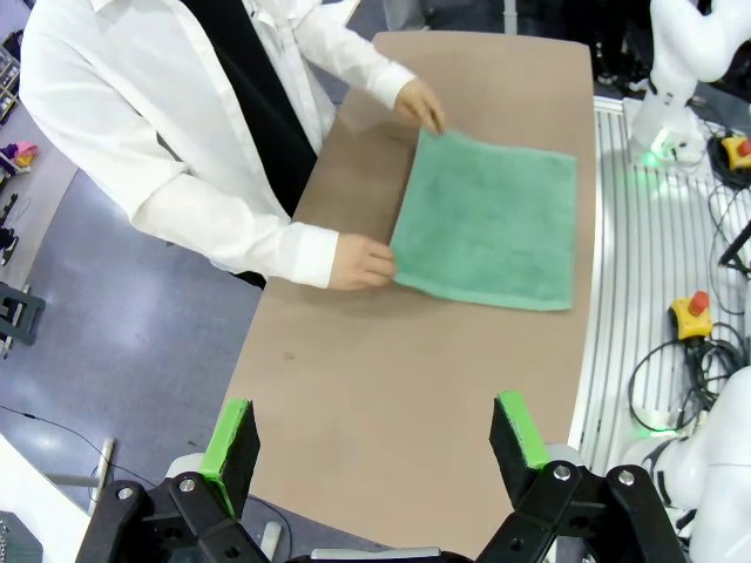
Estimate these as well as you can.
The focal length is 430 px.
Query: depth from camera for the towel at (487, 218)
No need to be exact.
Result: 77 cm
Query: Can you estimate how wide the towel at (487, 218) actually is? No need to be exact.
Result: 33 cm
